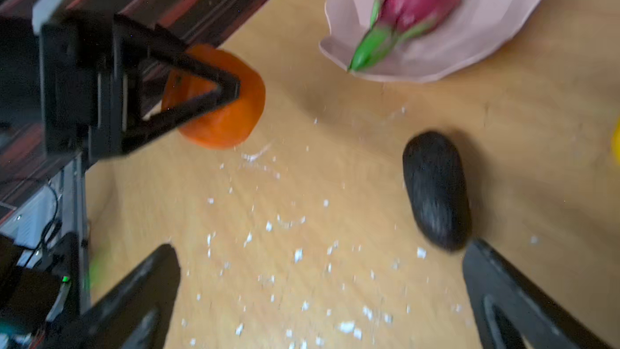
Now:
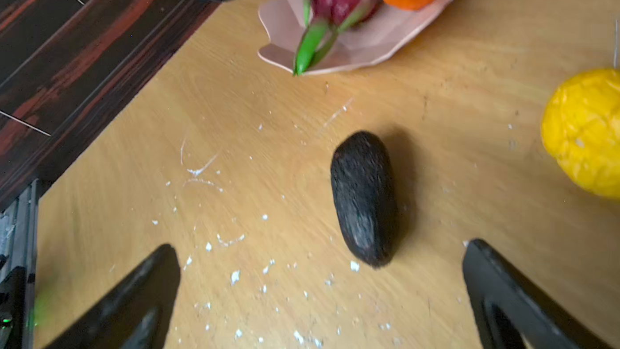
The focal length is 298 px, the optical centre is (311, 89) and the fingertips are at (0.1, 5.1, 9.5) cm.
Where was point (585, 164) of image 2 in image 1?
out of view
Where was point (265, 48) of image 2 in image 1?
[325, 40]
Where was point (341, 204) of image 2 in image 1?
[417, 193]
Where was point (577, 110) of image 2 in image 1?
out of view
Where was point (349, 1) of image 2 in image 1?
[416, 14]
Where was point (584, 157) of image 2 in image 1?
out of view
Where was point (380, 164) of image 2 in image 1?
[454, 160]
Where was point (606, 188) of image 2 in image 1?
out of view
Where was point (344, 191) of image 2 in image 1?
[421, 182]
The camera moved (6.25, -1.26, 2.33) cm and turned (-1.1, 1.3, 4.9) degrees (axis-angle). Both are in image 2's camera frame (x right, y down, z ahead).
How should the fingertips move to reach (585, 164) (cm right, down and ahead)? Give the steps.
Same point in image 1: out of view, so can't triangulate
Estimated depth ≈ 16.8 cm
Right of the camera ≈ 15.5 cm
Down from the camera ≈ 3.9 cm
From the fingertips = (right, down, depth) - fingertips = (15.5, 3.9, 16.8) - (0.1, 5.1, 9.5) = (15.4, -1.2, 7.3) cm
Would the fingertips close on that exact spot? no
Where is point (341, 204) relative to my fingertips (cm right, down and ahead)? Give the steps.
Same point in image 1: (417, 193)
Lens distortion: small
Without the rotation = (417, 193) rotated by (1.1, -1.3, -4.9) degrees = (417, 177)
Shift in x = 417 - 341 = 76 px
Pixels from centre = 417 - 311 = 106 px
Depth = (focal length * move right - pixels from centre * move ahead) / shift = (298 * 6.25 - 106 * 2.33) / 76 = (1862.5 - 246.98) / 76 = 1615.52 / 76 = 21.3 cm
Right of the camera ≈ 2.1 cm
Down from the camera ≈ 7.6 cm
From the fingertips = (right, down, depth) - fingertips = (2.1, 7.6, 21.3) - (0.1, 5.1, 9.5) = (2.0, 2.5, 11.8) cm
Would the fingertips close on that exact spot? no
